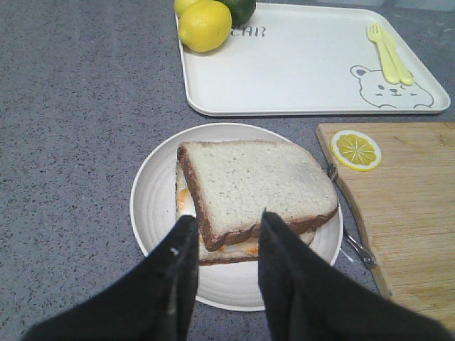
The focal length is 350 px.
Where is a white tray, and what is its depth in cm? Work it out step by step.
Position in the image: (298, 71)
Opposite edges: (181, 60), (418, 57)
Size in pixels = sqrt((418 - 181)^2 + (60 - 57)^2) = 237 px
True size: about 37.6 cm
Distance = focal length * true size / size in pixels = 350 * 37.6 / 237 = 55.5 cm
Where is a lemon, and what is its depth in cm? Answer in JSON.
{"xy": [205, 24], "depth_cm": 46.6}
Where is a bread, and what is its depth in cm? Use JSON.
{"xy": [256, 185], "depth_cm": 31.2}
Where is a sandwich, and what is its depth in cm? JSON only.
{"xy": [238, 249], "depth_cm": 30.2}
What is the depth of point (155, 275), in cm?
7.7
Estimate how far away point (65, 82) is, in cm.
43.0
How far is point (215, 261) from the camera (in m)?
0.30
